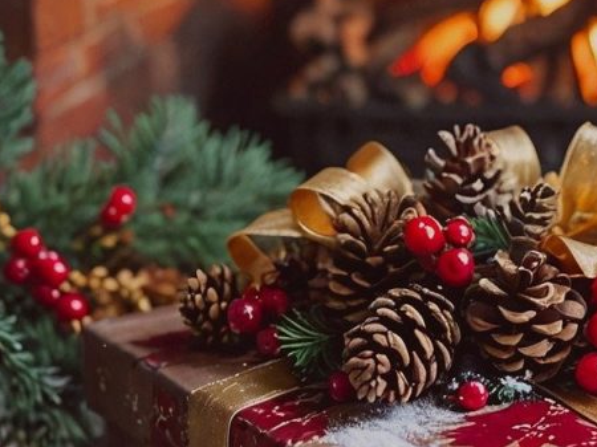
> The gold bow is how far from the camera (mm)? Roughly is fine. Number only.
926
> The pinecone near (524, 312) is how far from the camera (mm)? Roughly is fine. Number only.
852
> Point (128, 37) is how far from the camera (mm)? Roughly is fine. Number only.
1288
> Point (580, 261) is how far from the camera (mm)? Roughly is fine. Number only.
872
